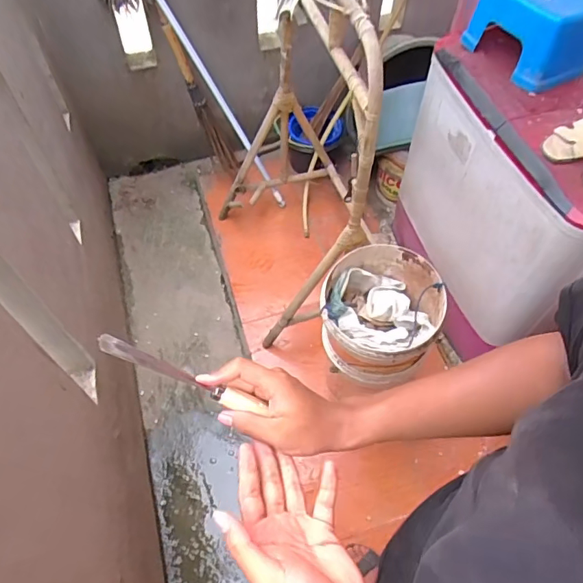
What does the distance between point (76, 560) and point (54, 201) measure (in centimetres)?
84.7

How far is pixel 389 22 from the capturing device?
6.710 ft

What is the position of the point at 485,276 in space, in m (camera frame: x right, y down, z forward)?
(0.531, -0.042, 1.343)

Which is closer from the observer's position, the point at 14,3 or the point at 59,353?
the point at 59,353

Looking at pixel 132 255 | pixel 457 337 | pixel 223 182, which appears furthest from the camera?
pixel 223 182

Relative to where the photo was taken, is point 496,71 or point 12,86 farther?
point 496,71

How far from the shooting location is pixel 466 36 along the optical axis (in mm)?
1337

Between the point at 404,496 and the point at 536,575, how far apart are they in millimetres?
1372

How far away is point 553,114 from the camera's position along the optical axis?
1.160 metres

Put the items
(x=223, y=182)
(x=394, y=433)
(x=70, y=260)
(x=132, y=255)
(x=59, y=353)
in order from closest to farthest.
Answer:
(x=394, y=433) < (x=59, y=353) < (x=70, y=260) < (x=132, y=255) < (x=223, y=182)

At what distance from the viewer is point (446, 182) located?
149.5cm

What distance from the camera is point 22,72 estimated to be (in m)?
1.210

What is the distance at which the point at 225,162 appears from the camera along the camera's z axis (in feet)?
7.104

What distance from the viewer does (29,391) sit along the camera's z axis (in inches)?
30.88

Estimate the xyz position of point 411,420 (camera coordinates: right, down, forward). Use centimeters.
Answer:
(12.3, 13.2, 49.7)

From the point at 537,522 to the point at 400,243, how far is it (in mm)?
1778

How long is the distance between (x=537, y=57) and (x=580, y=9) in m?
0.126

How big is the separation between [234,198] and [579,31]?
48.56 inches

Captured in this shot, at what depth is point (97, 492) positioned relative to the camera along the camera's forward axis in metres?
0.994

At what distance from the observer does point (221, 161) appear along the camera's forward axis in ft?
7.101

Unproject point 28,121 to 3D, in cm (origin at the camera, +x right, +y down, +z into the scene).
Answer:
(-61.5, -39.6, 115.8)

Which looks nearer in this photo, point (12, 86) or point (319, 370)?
point (12, 86)

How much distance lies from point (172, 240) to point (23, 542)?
4.980ft
